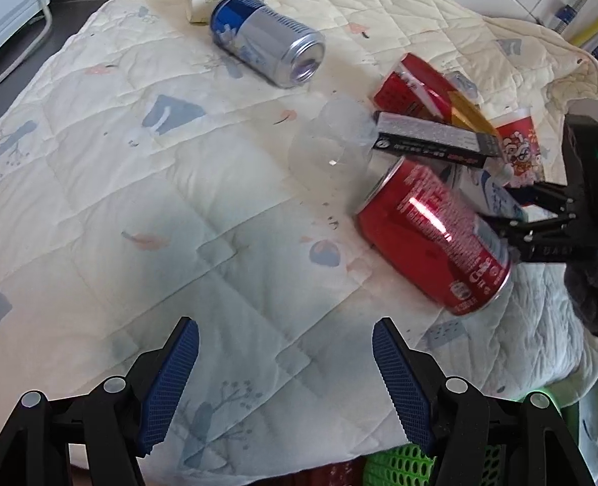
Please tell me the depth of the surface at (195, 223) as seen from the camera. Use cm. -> Roughly 18.2 cm.
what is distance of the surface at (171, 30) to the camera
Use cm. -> Roughly 26.3 cm.
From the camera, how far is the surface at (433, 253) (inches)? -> Roughly 7.1 in.
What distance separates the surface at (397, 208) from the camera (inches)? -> Roughly 7.0 in.
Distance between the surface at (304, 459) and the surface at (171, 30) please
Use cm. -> Roughly 40.3 cm.
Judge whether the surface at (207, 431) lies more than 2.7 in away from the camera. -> Yes.
